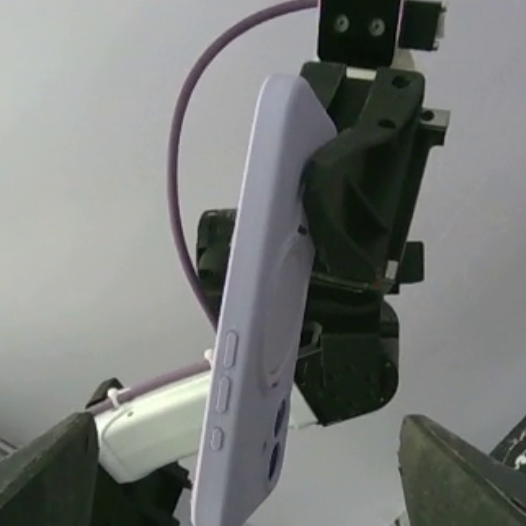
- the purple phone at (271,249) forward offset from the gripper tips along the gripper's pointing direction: 6.5 cm
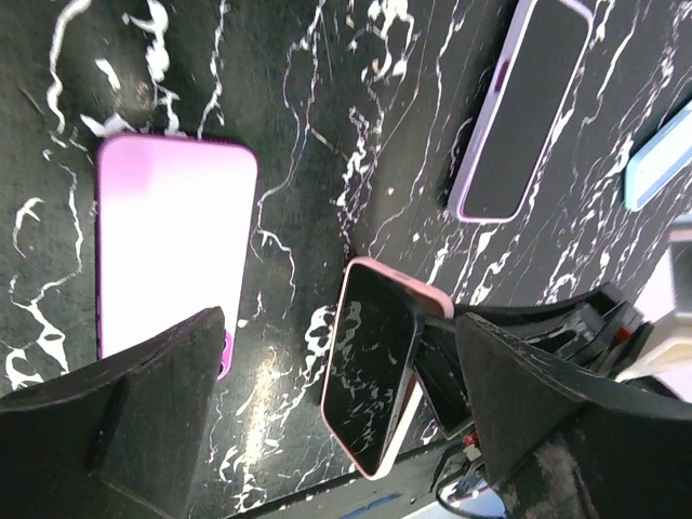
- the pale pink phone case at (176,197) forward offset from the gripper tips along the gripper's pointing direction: 6.9 cm
